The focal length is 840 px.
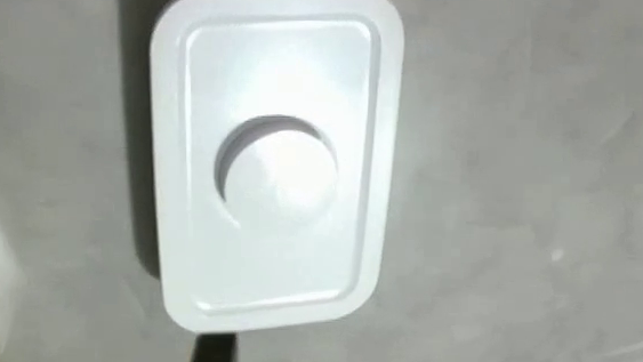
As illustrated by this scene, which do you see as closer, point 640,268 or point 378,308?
point 378,308

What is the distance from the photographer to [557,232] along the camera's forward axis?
465 millimetres

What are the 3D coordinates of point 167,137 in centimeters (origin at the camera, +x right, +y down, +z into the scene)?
(-6.3, -1.7, 34.6)

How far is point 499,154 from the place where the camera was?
0.431 metres

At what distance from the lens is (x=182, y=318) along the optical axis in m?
0.391

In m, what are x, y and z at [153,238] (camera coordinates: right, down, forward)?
(-0.081, 0.028, 0.401)

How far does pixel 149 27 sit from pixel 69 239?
106 millimetres

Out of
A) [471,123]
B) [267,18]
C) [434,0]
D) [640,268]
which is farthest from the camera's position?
[640,268]

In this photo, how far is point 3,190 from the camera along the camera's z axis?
0.371 m

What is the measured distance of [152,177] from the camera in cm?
38.7

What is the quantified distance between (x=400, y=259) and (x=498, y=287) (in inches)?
2.67

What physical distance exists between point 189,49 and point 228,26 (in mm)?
18

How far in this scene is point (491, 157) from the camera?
1.412ft

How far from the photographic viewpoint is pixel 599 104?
17.06 inches

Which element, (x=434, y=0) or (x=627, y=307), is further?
(x=627, y=307)

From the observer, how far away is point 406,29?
0.387 m

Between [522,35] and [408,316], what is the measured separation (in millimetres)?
162

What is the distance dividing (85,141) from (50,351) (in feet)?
0.376

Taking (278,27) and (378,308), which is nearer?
(278,27)

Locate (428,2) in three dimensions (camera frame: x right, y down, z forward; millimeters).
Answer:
(48, -79, 384)

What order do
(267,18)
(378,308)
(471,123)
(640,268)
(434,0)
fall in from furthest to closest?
1. (640,268)
2. (378,308)
3. (471,123)
4. (434,0)
5. (267,18)

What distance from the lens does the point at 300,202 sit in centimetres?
36.5

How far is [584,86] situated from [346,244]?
14.5 cm
